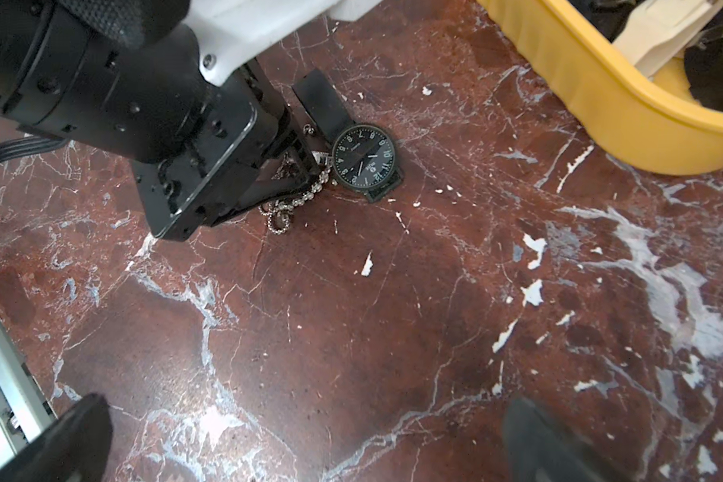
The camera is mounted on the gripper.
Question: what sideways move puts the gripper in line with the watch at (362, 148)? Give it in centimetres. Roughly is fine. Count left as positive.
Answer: -3

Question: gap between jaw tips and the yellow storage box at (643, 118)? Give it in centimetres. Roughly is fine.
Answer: 18

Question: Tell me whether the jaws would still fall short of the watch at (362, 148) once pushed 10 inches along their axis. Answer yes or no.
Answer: No

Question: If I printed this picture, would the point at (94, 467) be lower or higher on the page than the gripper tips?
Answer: Lower

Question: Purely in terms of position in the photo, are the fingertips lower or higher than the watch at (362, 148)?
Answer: Lower

